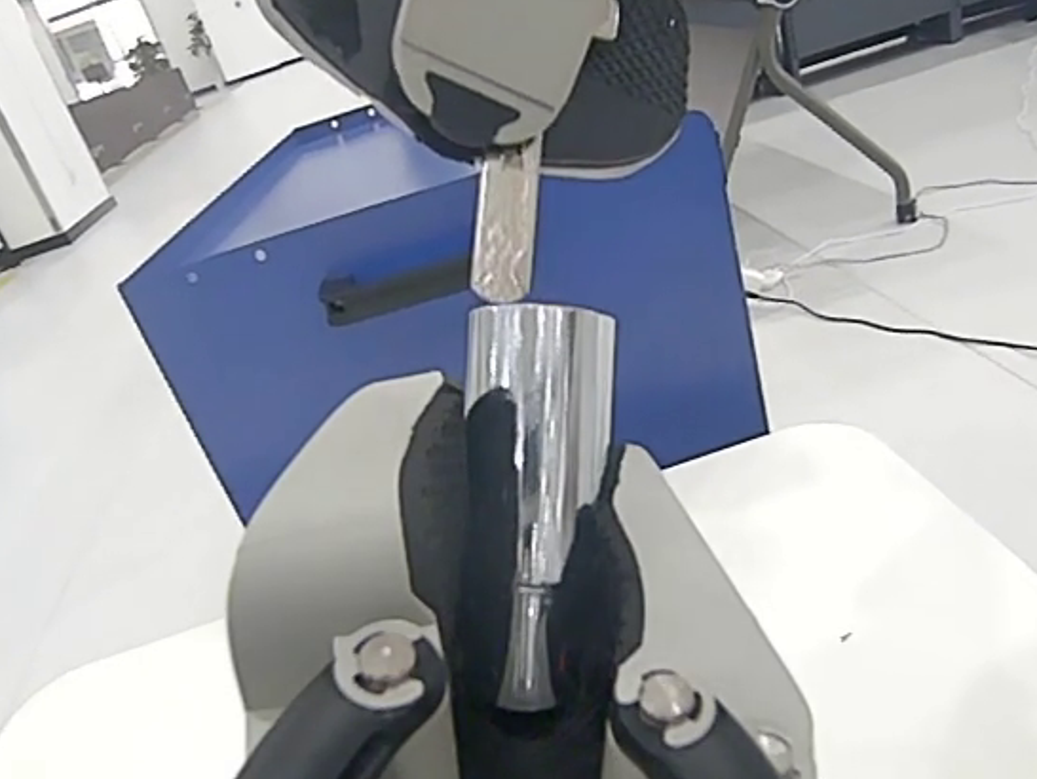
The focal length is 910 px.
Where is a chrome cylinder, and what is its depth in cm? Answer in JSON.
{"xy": [534, 354], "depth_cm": 11.6}
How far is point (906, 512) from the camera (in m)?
0.515
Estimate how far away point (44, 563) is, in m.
2.159
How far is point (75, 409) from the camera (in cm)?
308.5
